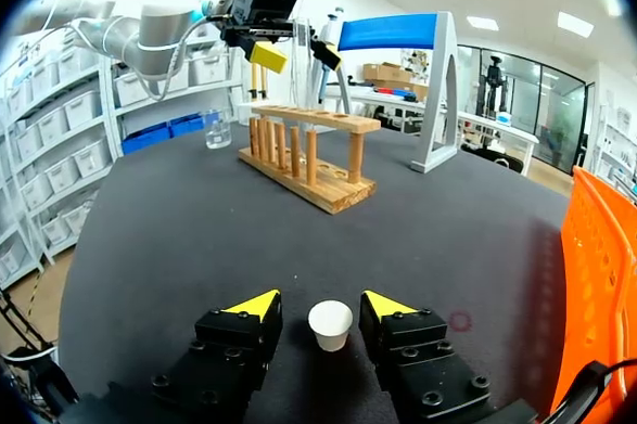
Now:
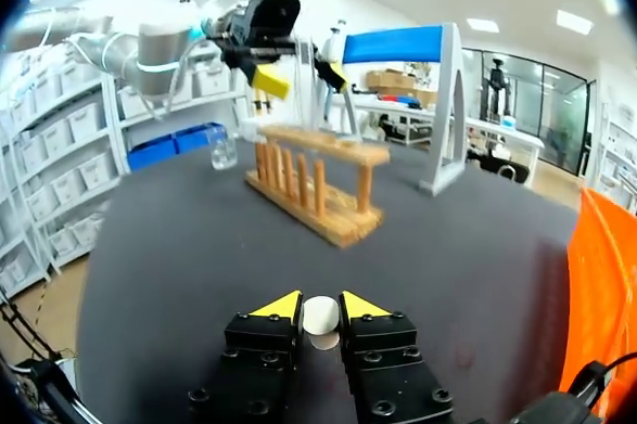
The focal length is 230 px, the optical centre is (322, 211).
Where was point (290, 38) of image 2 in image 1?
[288, 20]
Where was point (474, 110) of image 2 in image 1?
[470, 105]
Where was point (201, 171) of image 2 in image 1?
[194, 151]
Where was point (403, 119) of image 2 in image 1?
[398, 112]
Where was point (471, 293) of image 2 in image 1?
[465, 262]
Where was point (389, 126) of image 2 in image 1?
[384, 118]
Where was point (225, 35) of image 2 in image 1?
[225, 16]
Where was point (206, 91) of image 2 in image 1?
[203, 80]
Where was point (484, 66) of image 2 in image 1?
[482, 63]
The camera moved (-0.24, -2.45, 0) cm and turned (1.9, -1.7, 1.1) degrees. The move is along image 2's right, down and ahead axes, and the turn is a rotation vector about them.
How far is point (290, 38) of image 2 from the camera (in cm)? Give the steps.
In image 1: (288, 20)
Lens distortion: too large to triangulate
Depth ≈ 24.7 cm
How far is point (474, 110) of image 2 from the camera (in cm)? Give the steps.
In image 1: (470, 105)
Lens distortion: too large to triangulate
Depth ≈ 440.3 cm
